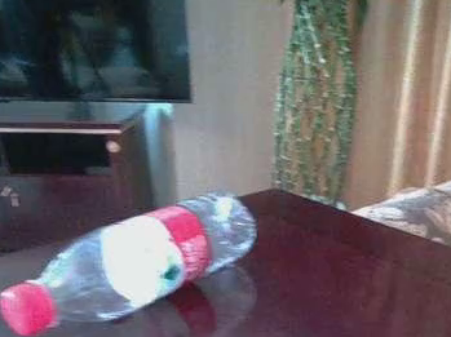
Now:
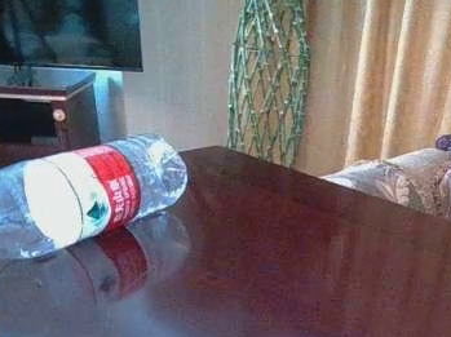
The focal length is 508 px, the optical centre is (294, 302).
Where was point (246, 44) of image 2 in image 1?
[292, 74]
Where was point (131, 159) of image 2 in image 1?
[202, 218]
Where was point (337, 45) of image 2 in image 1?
[382, 70]
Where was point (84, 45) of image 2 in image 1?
[135, 76]
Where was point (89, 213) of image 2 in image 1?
[165, 275]
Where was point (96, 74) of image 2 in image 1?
[147, 106]
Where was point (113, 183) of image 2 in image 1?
[186, 245]
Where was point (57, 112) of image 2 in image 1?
[111, 144]
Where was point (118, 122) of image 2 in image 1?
[167, 150]
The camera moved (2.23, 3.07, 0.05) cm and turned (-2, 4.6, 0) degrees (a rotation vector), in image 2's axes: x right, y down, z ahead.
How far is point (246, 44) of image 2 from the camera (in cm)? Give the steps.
Same point in image 1: (292, 74)
Lens distortion: small
With the camera's turn undone = (292, 74) rotated by (2, -4.6, 0) degrees = (251, 51)
Parallax in y = 51 - 44 = 7 px, too small to triangulate
Depth by eye ≈ 181.3 cm
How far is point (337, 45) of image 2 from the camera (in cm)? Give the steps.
Same point in image 1: (382, 70)
Lens distortion: small
With the camera's turn undone = (382, 70) rotated by (2, -4.6, 0) degrees = (342, 51)
Parallax in y = 51 - 45 = 6 px, too small to triangulate
Depth by eye ≈ 235.0 cm
